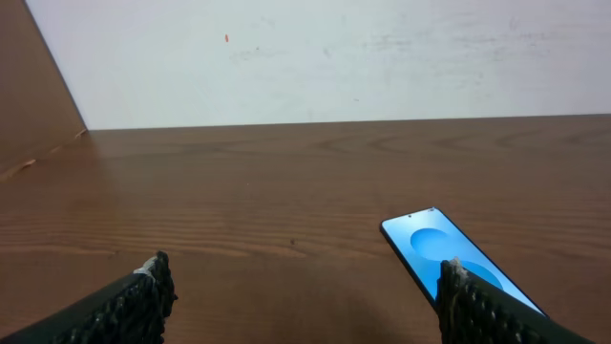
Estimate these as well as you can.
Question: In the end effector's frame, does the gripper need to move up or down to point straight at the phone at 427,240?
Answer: down

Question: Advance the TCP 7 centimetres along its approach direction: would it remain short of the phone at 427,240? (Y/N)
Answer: Y

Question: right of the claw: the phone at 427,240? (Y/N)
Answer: Y

